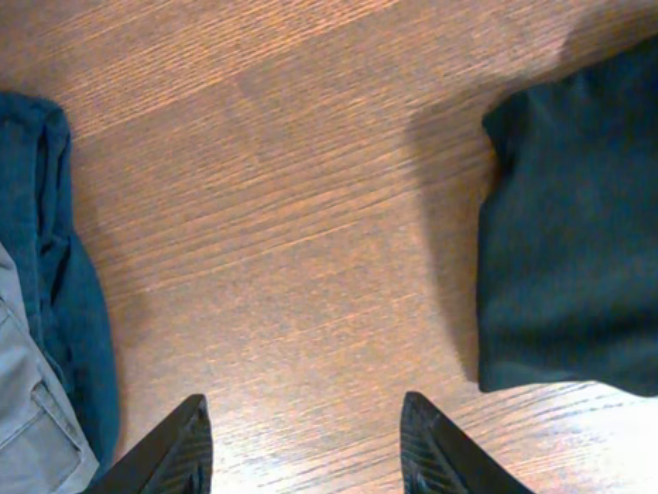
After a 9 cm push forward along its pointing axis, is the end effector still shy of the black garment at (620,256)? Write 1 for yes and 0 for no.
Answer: 1
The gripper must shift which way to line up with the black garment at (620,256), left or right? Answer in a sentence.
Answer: Horizontally, the black garment at (620,256) is offset from the gripper to the right.
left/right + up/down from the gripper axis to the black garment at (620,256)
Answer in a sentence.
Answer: The in-plane displacement from the gripper axis to the black garment at (620,256) amounts to 17.1 cm to the right and 3.8 cm down.
